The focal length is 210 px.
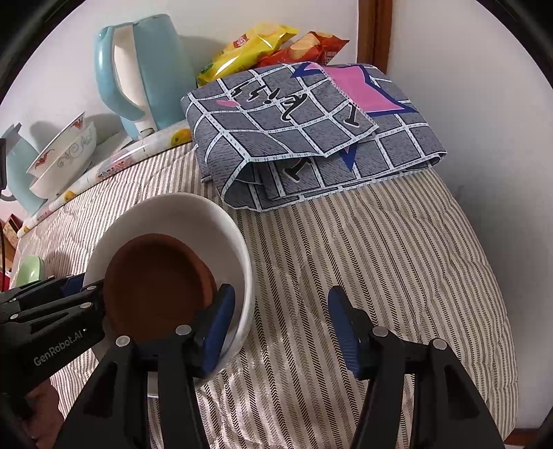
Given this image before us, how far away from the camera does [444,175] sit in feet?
0.981

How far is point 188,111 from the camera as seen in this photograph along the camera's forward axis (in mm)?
185

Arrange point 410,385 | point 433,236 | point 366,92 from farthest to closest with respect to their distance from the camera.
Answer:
point 366,92, point 433,236, point 410,385

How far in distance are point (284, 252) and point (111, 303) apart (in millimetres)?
132

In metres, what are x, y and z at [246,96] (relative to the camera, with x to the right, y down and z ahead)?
(-0.038, -0.154, 0.198)

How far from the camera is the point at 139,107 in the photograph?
196 millimetres

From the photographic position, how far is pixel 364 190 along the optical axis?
0.193 meters

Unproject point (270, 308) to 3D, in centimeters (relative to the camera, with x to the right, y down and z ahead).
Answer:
(-0.8, 5.2, 14.5)

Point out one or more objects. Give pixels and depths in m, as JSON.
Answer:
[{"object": "white bowl", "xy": [221, 221], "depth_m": 0.116}, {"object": "brown dish", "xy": [156, 283], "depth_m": 0.111}]

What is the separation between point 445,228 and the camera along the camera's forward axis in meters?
0.167

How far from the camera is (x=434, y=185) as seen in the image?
193 mm

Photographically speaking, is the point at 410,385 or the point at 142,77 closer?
the point at 410,385

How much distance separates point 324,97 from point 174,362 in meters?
0.256

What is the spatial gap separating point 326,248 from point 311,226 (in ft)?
0.075

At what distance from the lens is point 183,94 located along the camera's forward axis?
243mm

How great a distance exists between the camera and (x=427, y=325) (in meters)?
0.126

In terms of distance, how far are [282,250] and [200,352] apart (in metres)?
0.109

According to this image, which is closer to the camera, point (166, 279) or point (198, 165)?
point (166, 279)
